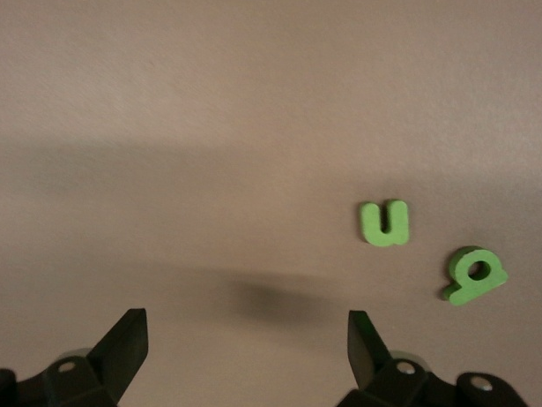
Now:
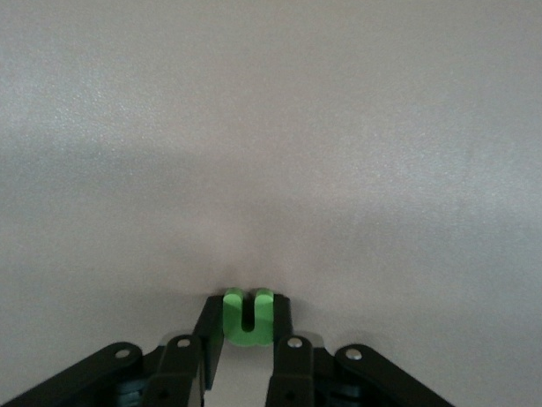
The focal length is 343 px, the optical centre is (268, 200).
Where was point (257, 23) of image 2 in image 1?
out of view
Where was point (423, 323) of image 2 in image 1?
[530, 217]
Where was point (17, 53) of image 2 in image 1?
[171, 17]
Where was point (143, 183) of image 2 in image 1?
[279, 114]
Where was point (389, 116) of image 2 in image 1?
[494, 32]
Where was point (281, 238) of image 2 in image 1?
[399, 151]
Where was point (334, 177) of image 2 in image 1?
[444, 93]
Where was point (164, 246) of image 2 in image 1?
[299, 166]
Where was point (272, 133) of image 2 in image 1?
[387, 60]
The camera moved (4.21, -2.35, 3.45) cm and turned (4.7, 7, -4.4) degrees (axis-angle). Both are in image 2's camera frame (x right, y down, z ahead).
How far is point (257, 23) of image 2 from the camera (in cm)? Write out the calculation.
In image 1: out of view, so can't triangulate
Estimated depth: about 14.9 cm
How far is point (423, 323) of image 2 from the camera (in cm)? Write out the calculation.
In image 1: (530, 217)
Lens distortion: small
Corrected for the turn = (530, 217) rotated by (-4.7, -7, 4.4) degrees = (468, 260)
Disparity in y = 260 - 323 = -63 px
Pixels from centre = 260 - 200 = 60 px
Depth = (focal length * move down - pixels from centre * move ahead) / disparity = (343 * (-2.35) - 60 * 3.45) / (-63) = (-806.05 - 207) / (-63) = -1013.05 / (-63) = 16.1 cm
